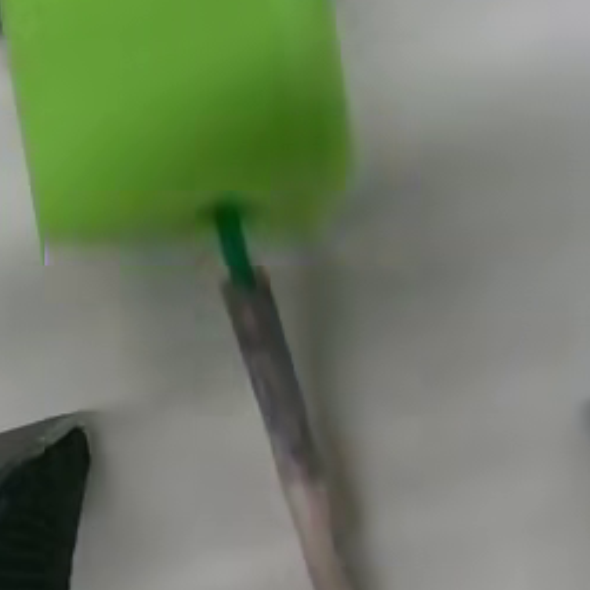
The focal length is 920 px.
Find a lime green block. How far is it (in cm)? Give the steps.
Location: (168, 8)
Endpoints: (13, 72), (332, 16)
Span in the image = sqrt((332 - 13)**2 + (72 - 16)**2) = 324 px
True span ~ 2.9 cm
Distance = focal length * true span / span in the image = 920 * 2.9 / 324 = 8.2 cm
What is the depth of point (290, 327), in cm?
10.5
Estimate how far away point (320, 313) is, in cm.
10.5
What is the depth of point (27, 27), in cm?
8.2
